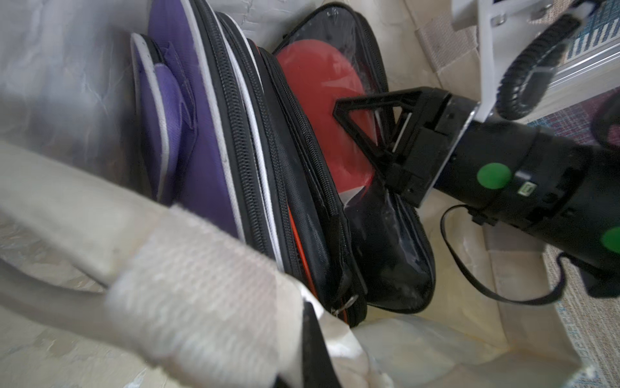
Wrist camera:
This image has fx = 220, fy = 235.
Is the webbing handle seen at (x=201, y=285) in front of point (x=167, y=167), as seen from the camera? yes
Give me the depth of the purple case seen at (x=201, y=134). roughly 11.4cm
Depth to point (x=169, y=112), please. roughly 11.7cm
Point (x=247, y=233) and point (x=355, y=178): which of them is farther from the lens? point (x=355, y=178)
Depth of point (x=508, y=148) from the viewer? roughly 12.3cm
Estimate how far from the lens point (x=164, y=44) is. roughly 12.7cm
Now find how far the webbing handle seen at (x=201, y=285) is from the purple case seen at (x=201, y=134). roughly 8.2cm
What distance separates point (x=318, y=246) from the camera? roughly 14.2cm
